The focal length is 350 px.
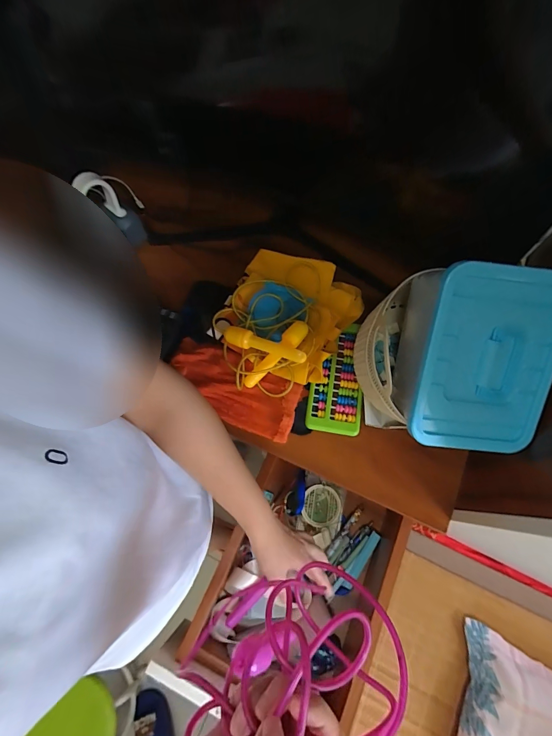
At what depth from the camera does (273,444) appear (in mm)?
608

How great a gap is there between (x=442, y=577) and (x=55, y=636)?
2.774 ft

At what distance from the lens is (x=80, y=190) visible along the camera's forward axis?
2.226ft

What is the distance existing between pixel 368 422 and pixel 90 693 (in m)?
1.10

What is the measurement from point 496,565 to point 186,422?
824 mm

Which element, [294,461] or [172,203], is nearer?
[294,461]

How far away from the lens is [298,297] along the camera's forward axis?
653mm

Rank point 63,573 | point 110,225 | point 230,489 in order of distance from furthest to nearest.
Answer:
point 110,225, point 230,489, point 63,573

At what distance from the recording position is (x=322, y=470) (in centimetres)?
59.4

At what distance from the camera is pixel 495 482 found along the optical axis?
18.42 inches

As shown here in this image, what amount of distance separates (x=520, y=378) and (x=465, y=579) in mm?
618

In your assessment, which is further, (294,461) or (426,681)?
(426,681)

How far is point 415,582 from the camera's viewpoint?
800mm

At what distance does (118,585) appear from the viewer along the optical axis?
0.27m

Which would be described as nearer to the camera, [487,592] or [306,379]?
[306,379]

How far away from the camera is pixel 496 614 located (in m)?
0.78

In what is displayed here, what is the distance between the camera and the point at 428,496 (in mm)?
564

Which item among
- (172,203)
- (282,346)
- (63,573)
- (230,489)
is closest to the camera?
(63,573)

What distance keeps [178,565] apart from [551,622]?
0.88 metres

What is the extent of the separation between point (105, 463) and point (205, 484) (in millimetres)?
169

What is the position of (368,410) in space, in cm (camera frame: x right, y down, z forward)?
(15.6, 7.1, 59.0)

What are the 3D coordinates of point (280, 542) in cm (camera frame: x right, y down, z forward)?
(0.6, 22.6, 45.2)

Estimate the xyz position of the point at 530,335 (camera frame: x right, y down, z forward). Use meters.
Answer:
(0.294, -0.037, 0.403)
